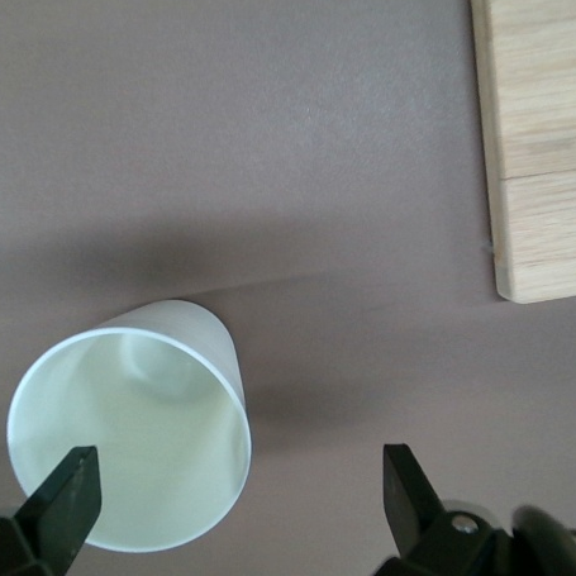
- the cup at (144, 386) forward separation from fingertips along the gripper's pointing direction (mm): 61
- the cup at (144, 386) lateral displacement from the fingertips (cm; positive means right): -4.7
